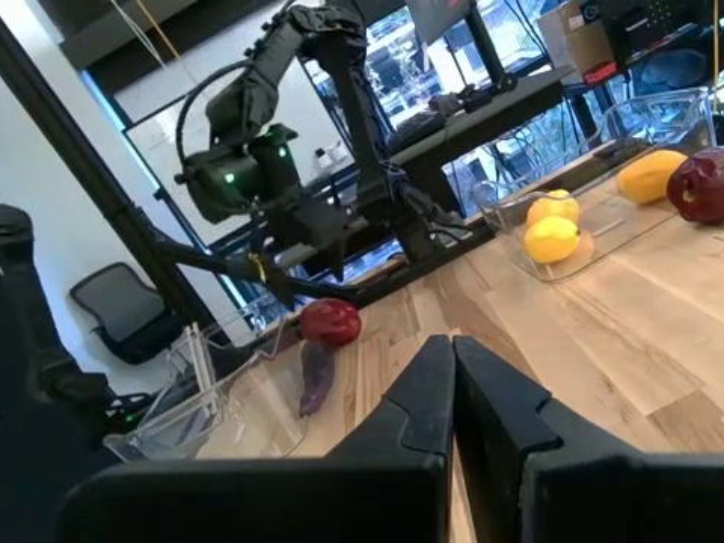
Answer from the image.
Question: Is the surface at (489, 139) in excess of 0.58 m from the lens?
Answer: Yes

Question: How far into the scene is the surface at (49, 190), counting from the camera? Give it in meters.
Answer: Approx. 3.19 m

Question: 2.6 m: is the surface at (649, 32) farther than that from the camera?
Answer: No

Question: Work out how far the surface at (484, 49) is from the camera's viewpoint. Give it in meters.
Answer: Approx. 1.18 m

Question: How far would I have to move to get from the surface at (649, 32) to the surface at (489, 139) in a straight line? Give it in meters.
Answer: Approx. 1.54 m

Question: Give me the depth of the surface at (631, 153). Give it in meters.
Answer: Approx. 0.71 m

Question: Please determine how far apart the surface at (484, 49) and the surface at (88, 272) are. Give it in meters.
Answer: Approx. 3.01 m

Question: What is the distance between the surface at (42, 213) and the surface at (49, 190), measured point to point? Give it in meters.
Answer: Approx. 0.14 m

